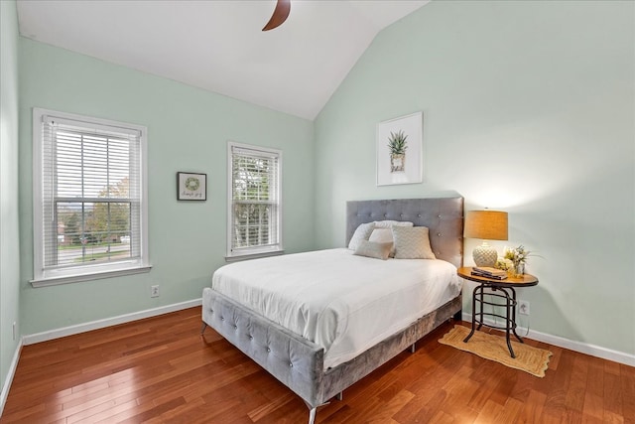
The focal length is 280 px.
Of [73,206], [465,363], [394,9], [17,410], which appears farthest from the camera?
[394,9]

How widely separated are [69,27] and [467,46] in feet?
12.8

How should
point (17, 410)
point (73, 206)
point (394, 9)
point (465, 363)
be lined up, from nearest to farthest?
point (17, 410)
point (465, 363)
point (73, 206)
point (394, 9)

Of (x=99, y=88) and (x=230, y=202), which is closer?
(x=99, y=88)

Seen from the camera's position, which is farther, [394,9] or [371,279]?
[394,9]

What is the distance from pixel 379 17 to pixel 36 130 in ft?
12.9

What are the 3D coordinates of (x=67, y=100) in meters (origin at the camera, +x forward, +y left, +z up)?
(2.69, 2.37, 1.05)

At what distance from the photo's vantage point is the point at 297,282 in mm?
2041

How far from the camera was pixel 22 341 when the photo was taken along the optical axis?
2475 millimetres

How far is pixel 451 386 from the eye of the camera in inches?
76.8

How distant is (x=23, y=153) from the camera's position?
2465mm

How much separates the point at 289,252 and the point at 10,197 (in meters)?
3.13

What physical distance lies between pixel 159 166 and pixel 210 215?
0.84 meters

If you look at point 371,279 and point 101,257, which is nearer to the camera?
point 371,279

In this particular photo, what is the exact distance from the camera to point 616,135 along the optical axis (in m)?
2.25

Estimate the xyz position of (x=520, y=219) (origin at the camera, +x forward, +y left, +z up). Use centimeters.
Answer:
(273, -196, -8)

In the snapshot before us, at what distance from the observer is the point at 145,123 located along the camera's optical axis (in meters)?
3.13

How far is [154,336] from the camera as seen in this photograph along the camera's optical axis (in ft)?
8.91

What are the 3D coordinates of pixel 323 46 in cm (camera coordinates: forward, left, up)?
(374, -9, 219)

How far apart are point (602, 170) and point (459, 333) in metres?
1.85

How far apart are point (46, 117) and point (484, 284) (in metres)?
4.20

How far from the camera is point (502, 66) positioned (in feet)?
9.23

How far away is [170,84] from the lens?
10.9ft
